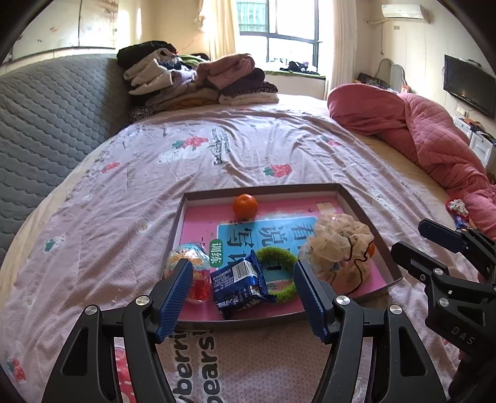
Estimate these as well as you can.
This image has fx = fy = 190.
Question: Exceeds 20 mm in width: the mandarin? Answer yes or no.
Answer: yes

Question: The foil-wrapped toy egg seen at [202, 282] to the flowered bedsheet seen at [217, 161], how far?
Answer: 336 mm

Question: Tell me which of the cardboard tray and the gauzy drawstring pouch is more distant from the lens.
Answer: the cardboard tray

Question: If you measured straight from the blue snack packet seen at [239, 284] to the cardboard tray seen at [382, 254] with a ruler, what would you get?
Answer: 213 mm

